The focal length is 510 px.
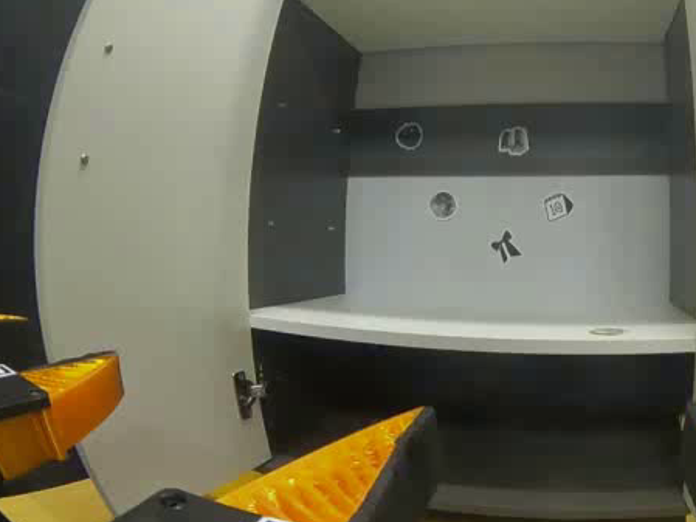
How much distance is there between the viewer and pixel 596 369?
0.61m

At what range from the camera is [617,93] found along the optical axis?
60.1 centimetres

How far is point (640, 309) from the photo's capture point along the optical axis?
23.47 inches

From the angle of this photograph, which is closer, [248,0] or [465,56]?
[248,0]

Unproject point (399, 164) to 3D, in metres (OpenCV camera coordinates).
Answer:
(0.076, -0.167, 0.755)

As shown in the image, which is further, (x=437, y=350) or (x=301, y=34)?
(x=437, y=350)

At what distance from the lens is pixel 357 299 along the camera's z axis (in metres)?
0.80

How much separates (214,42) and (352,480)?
47.2 cm

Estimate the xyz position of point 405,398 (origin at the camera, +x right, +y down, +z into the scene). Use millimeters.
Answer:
(74, 240, 745)

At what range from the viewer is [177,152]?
17.24 inches

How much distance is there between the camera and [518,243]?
2.235 ft

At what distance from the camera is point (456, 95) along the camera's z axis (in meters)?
0.71

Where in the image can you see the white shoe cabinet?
(499,327)

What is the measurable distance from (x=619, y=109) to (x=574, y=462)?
21.78 inches

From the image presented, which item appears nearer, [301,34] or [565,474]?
[565,474]

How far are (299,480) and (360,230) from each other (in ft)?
2.24

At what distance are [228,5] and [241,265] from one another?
30.6 cm

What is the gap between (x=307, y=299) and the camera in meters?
0.69
